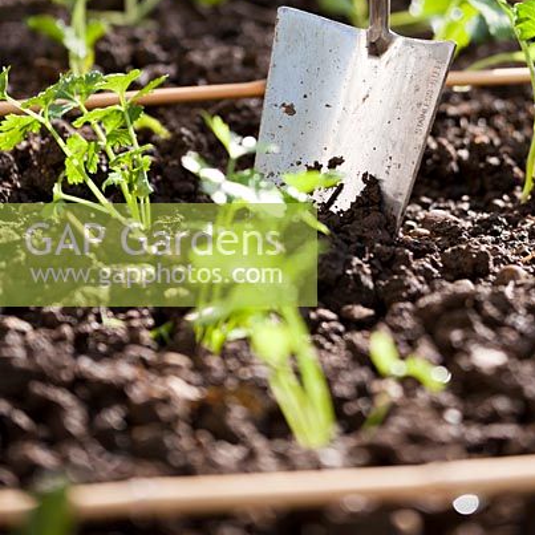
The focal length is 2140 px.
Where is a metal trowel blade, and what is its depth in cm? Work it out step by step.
Location: (349, 106)
Edges: (270, 67), (424, 144)
Apparent span = √((424 - 270)² + (144 - 67)²) = 172 px
Real span ≈ 7.0 cm
Depth = focal length · real span / apparent span = 2140 · 7.0 / 172 = 87.1 cm
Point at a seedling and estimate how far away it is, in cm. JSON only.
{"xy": [534, 16], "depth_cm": 82.5}
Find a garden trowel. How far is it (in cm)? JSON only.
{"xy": [379, 68], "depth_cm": 87.3}
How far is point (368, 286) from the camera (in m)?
0.788
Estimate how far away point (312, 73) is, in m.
0.884
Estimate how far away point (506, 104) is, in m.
0.978
